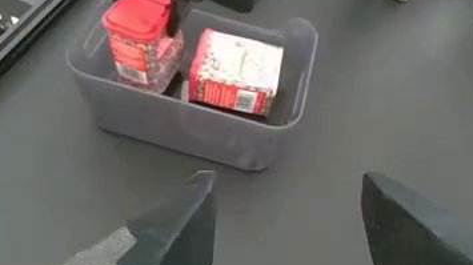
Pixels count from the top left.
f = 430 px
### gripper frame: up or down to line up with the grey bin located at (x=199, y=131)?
Down.

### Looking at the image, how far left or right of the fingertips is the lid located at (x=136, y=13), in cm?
Left by 10.4 cm.

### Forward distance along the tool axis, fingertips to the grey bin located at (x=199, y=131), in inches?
9.8 in.

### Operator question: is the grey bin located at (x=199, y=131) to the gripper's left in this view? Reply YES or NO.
YES.

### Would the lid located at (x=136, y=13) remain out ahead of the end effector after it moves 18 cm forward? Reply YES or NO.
YES.

